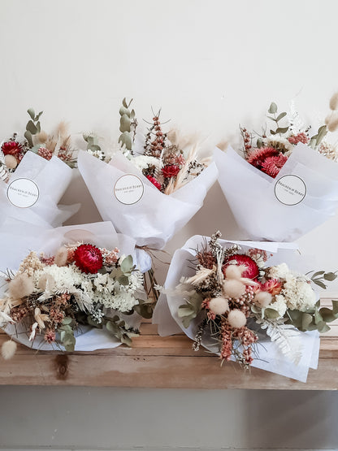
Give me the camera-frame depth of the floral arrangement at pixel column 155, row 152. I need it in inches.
44.1 in
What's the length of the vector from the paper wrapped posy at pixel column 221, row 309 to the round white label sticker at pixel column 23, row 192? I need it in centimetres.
37.6 cm
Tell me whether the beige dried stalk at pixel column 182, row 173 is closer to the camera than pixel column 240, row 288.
No
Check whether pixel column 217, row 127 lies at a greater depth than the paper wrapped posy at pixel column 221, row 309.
Yes
